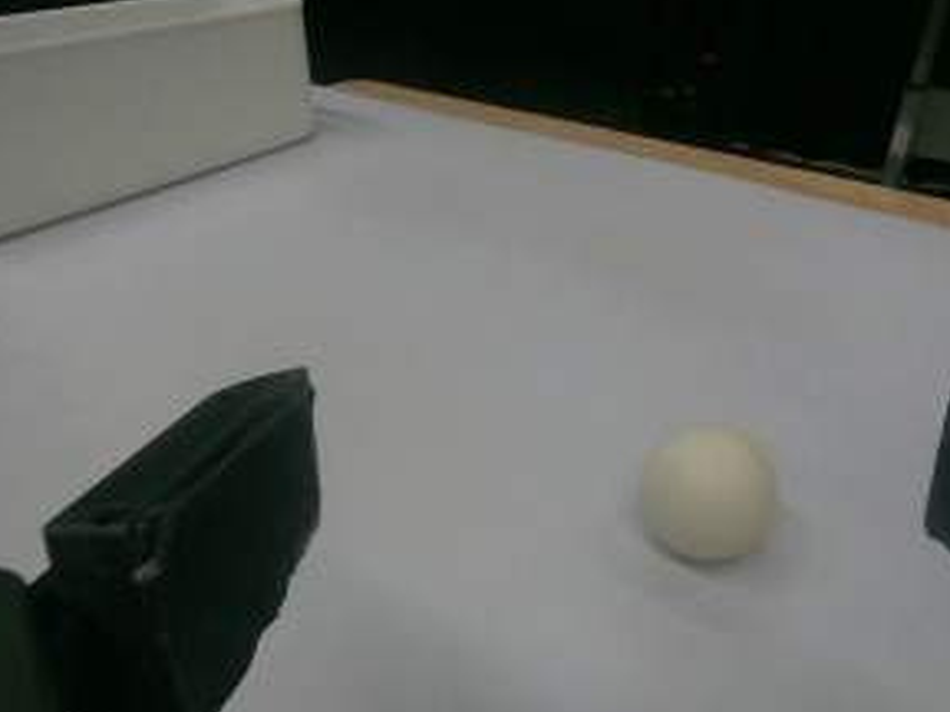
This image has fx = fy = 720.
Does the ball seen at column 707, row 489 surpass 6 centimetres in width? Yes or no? no
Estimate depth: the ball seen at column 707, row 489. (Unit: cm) 20.2 centimetres
